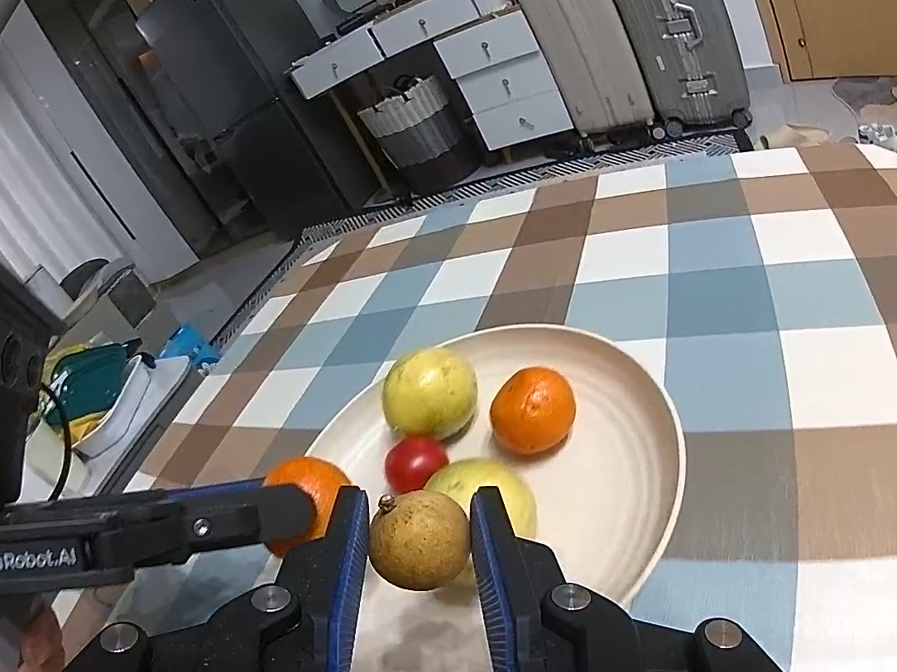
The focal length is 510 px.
Which of the red tomato at pixel (409, 464) or the plate at pixel (606, 491) is the shorter distance from the camera? -> plate
From where this photo was taken, how far away is the orange at pixel (533, 412)? In mm, please. No need to be exact. Just the number. -> 239
Is the width of the orange at pixel (533, 412) above 60 millimetres? True or false? -> False
